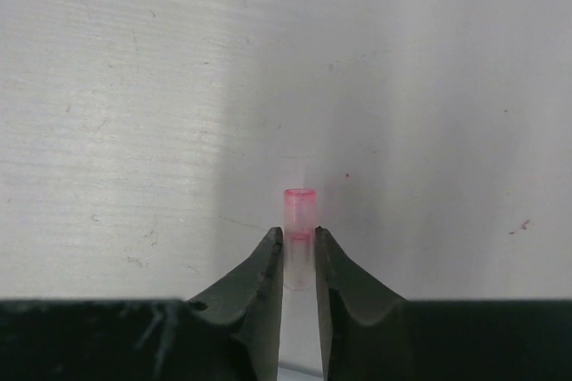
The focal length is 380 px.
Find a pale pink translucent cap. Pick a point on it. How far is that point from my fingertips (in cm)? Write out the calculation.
Where the fingertips would meet: at (300, 236), depth ≈ 14.9 cm
Pale pink translucent cap: at (301, 213), depth ≈ 16.4 cm
Ahead = object depth − fingertip depth = 16.4 − 14.9 = 1.5 cm
Right of the fingertips ≈ 0.0 cm
Down from the fingertips ≈ -0.8 cm
Distance = √(ahead² + right² + down²) = √(1.5² + 0.0² + (-0.8)²) = 1.7 cm
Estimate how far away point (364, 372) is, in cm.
5.6
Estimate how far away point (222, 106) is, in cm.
15.7
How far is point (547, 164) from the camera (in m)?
0.178
